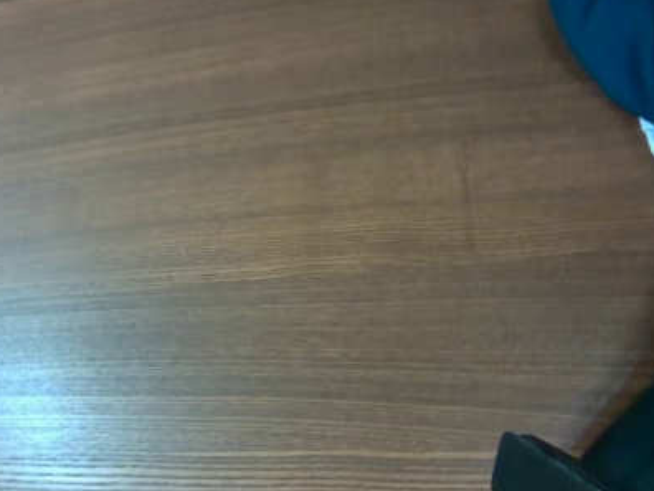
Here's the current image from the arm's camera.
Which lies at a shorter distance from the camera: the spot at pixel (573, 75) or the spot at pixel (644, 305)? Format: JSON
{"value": "spot at pixel (644, 305)"}
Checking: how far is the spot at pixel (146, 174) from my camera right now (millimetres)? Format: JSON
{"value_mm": 435}
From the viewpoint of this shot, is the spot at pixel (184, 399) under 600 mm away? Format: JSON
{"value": true}
